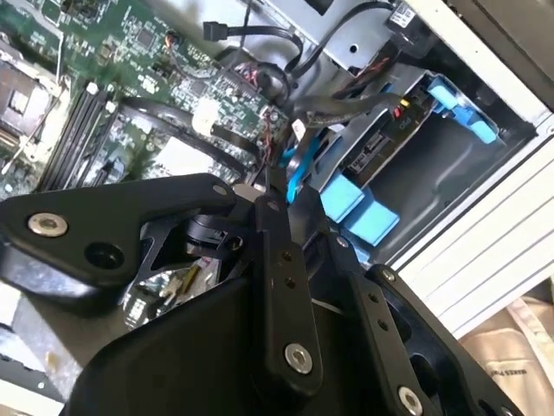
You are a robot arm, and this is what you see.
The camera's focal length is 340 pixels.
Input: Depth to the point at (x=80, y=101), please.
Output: 31.6 cm
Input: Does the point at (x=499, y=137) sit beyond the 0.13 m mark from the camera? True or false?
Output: true
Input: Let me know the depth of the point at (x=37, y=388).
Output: 30.6 cm
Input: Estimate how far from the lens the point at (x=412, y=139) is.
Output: 29.6 cm
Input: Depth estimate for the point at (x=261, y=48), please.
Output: 30.7 cm
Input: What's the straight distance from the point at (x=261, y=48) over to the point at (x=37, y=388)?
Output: 36.7 cm
